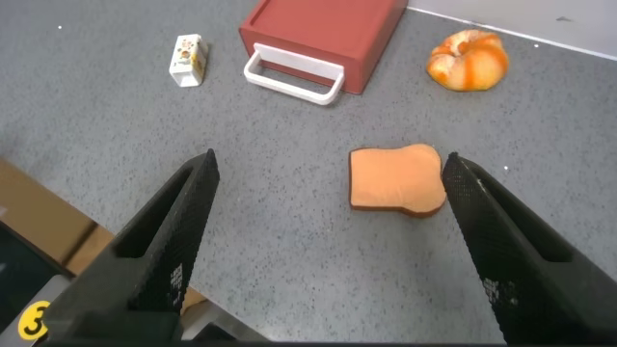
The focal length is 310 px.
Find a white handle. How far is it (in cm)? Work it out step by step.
Location: (285, 58)
Edge pixels: (288, 94), (299, 54)
Apparent size = √((299 − 288)² + (94 − 54)²) = 41 px
True size ≈ 6.2 cm
Depth = focal length × true size ÷ apparent size = 310 × 6.2 ÷ 41 = 46.9 cm
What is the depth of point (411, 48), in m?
0.505
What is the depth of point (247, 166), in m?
0.459
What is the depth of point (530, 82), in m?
0.450
